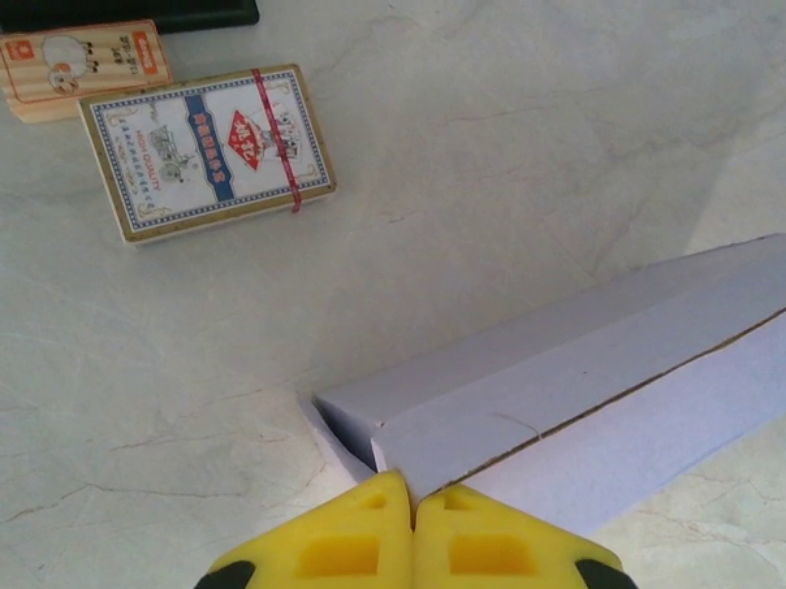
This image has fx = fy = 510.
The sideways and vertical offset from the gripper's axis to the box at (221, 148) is 77 mm left and 42 mm up.
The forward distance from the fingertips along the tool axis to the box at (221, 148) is 149 mm.
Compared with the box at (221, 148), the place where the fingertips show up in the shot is lower.
